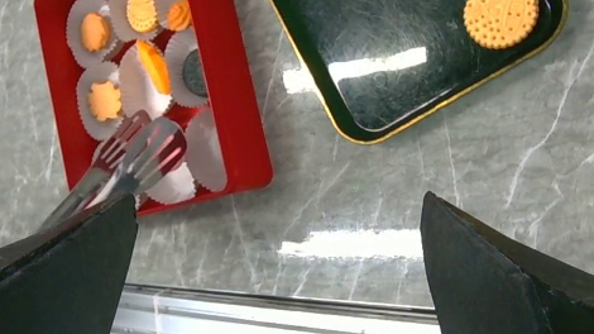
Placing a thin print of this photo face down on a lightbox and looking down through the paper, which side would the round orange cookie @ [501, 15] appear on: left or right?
left
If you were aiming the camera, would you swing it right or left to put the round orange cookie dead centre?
right
